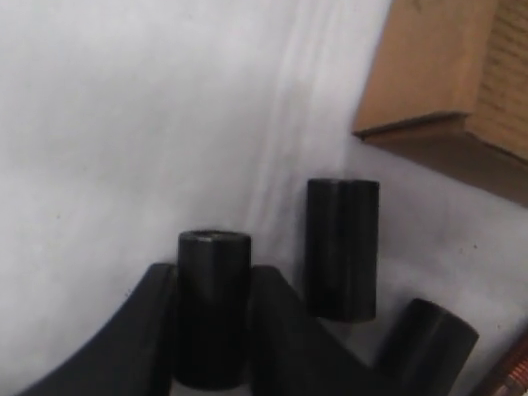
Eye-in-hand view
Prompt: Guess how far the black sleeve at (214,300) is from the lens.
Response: 10.9 cm.

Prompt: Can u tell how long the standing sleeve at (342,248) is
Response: It's about 3.3 cm long.

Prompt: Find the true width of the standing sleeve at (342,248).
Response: About 1.7 cm.

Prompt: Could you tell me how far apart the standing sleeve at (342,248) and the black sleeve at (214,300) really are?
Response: Looks like 3.4 cm.

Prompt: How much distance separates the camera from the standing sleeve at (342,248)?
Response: It's 11.8 cm away.

